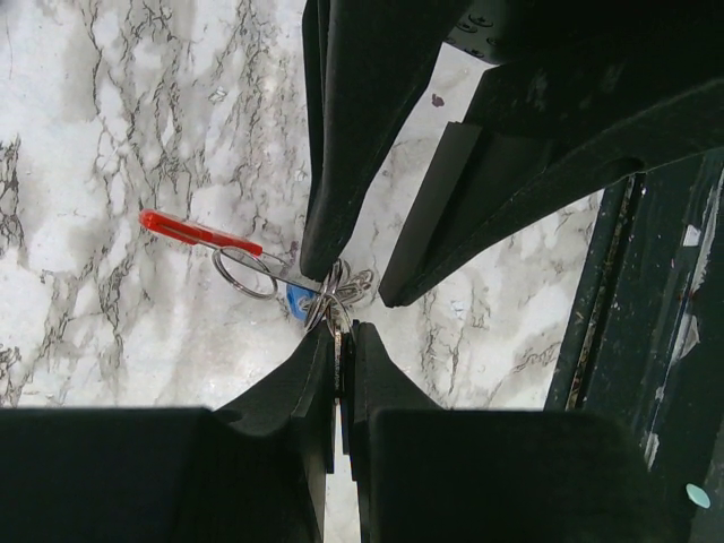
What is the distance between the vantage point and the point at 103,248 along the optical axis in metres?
0.27

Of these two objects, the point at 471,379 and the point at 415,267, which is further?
the point at 471,379

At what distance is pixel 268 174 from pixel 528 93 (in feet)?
0.68

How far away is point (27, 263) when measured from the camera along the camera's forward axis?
0.26 metres

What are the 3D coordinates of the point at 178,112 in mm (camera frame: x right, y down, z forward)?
(-115, -101, 269)

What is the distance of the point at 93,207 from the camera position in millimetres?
265

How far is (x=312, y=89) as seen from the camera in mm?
126

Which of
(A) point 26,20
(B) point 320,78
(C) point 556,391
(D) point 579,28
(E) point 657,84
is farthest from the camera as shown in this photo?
(C) point 556,391

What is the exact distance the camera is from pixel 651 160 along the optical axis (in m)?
0.08

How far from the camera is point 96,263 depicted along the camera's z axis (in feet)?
0.88

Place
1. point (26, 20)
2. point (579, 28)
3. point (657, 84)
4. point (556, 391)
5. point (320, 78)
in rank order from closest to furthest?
point (657, 84) < point (579, 28) < point (320, 78) < point (26, 20) < point (556, 391)

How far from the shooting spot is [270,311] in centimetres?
28.8

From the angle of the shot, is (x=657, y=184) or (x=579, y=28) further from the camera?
(x=657, y=184)

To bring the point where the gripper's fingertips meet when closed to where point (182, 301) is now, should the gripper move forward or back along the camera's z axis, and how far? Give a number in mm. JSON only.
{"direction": "forward", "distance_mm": 128}

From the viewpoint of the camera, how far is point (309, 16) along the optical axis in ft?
0.40

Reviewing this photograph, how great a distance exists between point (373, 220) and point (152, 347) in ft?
0.53

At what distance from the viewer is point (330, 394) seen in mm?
103

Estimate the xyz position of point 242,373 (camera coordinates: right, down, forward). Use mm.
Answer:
(-80, 63, 287)

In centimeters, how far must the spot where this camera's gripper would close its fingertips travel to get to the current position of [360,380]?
5.6

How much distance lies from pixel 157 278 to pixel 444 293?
18.7cm

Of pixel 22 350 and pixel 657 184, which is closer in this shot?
pixel 22 350

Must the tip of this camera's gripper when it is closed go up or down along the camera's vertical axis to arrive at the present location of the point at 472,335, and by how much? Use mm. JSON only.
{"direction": "down", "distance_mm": 23}

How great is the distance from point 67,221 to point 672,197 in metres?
0.42

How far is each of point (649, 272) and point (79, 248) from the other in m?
0.40

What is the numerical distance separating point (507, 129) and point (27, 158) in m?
0.28

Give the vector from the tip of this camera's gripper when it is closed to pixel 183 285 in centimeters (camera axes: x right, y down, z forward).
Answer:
(-10.7, -1.3, 12.8)

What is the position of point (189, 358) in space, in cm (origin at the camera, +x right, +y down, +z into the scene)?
(-11.2, 5.1, 28.1)
